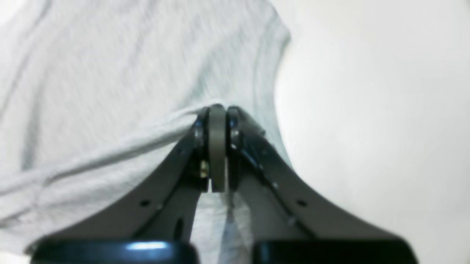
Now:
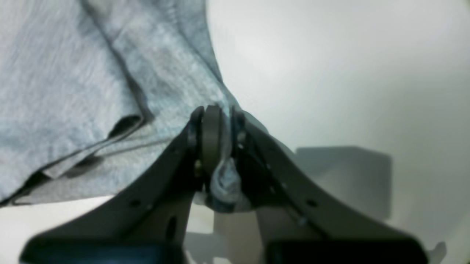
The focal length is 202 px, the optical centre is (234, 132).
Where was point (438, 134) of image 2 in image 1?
out of view
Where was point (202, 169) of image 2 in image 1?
on the gripper
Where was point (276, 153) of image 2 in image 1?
on the gripper
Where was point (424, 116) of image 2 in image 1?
out of view
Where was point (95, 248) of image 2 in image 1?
on the gripper
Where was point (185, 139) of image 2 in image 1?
on the gripper
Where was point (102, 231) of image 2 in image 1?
on the gripper
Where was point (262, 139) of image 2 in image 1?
on the gripper
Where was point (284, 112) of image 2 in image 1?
out of view
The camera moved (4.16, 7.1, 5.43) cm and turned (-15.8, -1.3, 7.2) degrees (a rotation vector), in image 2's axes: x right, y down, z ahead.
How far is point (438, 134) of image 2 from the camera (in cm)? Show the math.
Match in image 1: out of view, so can't triangulate
Estimated depth ≈ 10.8 cm
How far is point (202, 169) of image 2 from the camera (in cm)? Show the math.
Match in image 1: it moves with the camera, so can't triangulate
Estimated depth ≈ 9.7 cm
